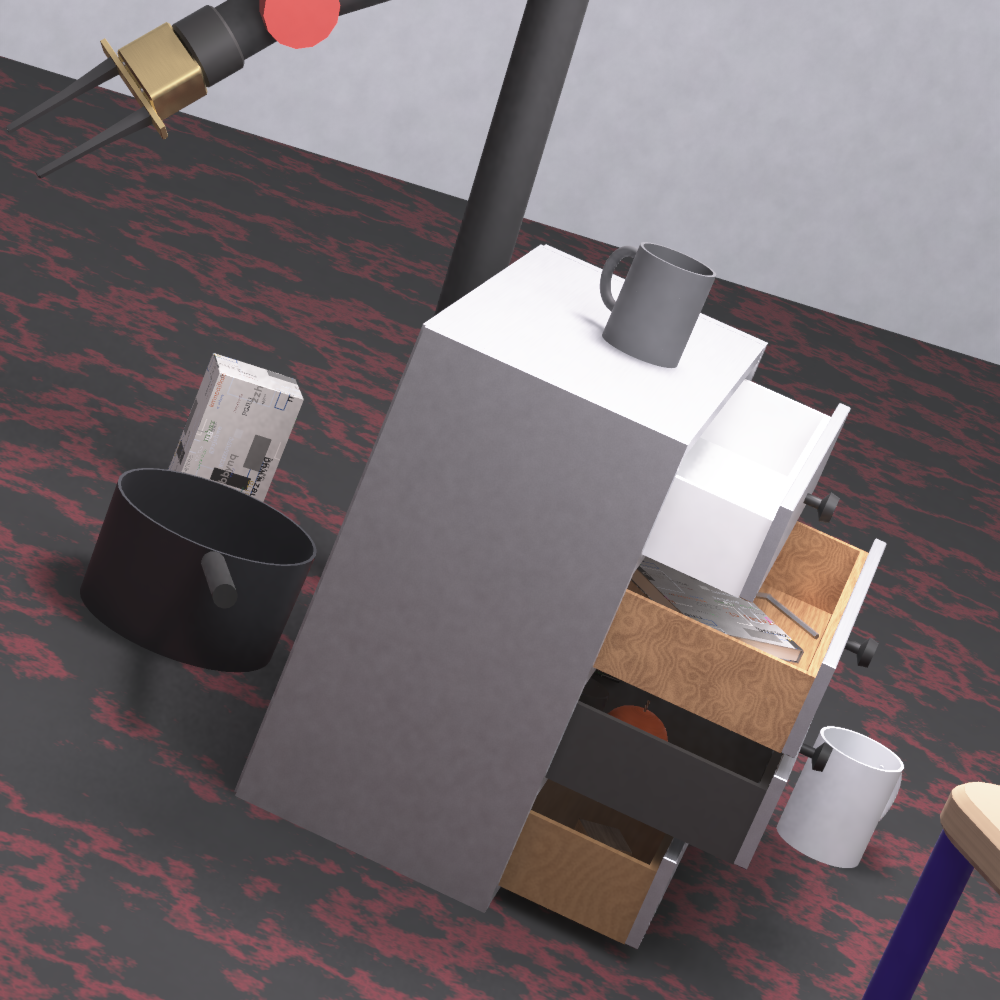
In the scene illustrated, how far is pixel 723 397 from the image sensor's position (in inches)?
109.30

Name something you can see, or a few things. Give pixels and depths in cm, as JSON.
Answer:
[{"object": "box", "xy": [238, 426], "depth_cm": 331.8}, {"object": "pot", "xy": [177, 572], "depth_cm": 292.4}]

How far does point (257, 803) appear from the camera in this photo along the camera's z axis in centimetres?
271.2

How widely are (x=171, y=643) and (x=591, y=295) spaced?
1.660ft

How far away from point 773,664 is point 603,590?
0.154 m

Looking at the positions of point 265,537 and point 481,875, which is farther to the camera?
point 265,537

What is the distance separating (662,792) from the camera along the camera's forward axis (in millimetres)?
2663

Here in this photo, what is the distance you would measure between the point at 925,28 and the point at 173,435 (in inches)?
95.31

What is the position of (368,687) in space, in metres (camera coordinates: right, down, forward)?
(-0.110, 0.157, 2.669)

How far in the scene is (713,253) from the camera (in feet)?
18.479

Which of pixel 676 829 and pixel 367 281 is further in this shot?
pixel 367 281

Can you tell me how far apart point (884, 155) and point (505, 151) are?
8.655 feet

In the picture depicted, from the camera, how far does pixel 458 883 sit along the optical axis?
2689 mm

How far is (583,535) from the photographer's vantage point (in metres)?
2.602

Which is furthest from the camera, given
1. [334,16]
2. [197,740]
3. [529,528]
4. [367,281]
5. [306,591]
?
[367,281]

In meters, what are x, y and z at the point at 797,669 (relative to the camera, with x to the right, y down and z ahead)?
(0.245, 0.140, 2.618)

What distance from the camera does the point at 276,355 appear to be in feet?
13.303

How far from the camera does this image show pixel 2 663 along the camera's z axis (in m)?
2.785
